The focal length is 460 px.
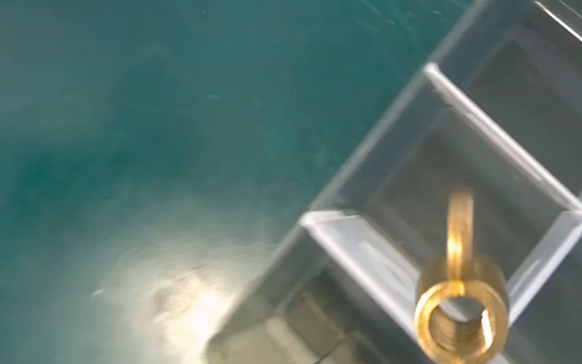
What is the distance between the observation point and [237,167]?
24.9 centimetres

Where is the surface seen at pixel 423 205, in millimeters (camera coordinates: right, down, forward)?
(61, 10, 206)

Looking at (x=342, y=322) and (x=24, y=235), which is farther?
(x=24, y=235)

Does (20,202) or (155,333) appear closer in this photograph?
(155,333)

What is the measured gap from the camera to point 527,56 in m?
0.19

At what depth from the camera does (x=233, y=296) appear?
24.5 centimetres

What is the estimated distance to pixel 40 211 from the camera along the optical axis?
0.29m

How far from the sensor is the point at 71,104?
293 millimetres

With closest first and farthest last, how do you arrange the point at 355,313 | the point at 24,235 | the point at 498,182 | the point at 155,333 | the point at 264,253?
the point at 498,182 < the point at 355,313 < the point at 264,253 < the point at 155,333 < the point at 24,235

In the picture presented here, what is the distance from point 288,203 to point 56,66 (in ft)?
0.50

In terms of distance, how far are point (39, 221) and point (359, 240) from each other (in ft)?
0.61

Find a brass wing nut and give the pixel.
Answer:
[461, 315]

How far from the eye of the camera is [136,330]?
265 mm

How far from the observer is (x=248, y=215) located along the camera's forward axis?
0.803 ft

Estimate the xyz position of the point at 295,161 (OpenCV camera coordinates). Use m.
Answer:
(0.005, -0.010, 0.236)

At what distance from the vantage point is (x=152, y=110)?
27.2 cm

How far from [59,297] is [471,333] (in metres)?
0.25

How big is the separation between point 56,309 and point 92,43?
5.13 inches
